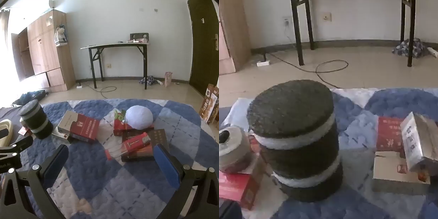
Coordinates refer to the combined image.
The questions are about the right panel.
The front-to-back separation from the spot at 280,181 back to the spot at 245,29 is 170.5 centimetres.
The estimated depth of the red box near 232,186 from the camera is 21.1 centimetres.
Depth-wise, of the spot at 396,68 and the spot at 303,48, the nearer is the spot at 396,68.
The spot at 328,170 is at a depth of 19.5 centimetres.
